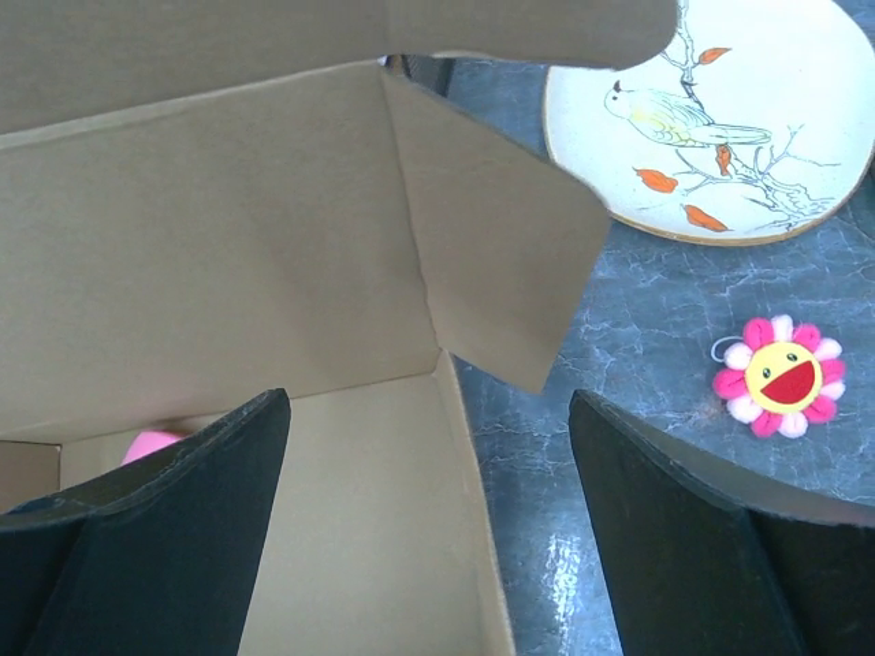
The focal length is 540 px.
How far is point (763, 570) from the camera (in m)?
0.06
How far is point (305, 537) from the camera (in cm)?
32.1
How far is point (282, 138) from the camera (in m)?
0.13
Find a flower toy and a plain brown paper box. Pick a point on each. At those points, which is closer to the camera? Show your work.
Flower toy: at (779, 383), depth ≈ 28.8 cm
Plain brown paper box: at (235, 222), depth ≈ 15.6 cm
Compare the depths: 15.6 < 28.8
Answer: plain brown paper box
